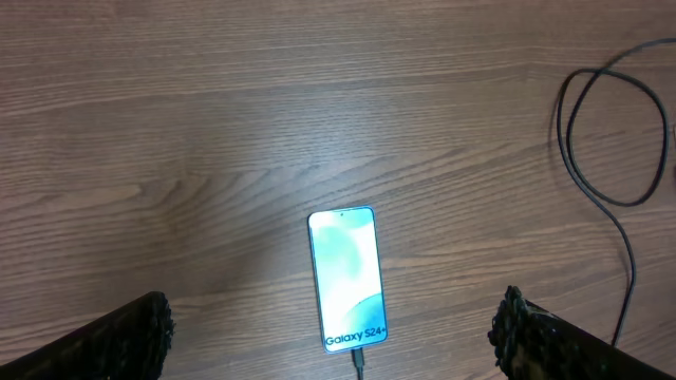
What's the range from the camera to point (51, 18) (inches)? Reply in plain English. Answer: The distance from the camera to point (51, 18) is 13.4 in.
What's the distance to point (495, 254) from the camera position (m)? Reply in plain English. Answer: The camera is separated from point (495, 254) by 0.439 m.
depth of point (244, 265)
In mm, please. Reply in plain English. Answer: In camera coordinates, point (244, 265) has a depth of 374 mm.
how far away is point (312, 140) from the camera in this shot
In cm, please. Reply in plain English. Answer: The camera is separated from point (312, 140) by 39.2 cm.
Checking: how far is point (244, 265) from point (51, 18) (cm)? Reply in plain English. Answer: Measured point to point, point (244, 265) and point (51, 18) are 31.6 cm apart.
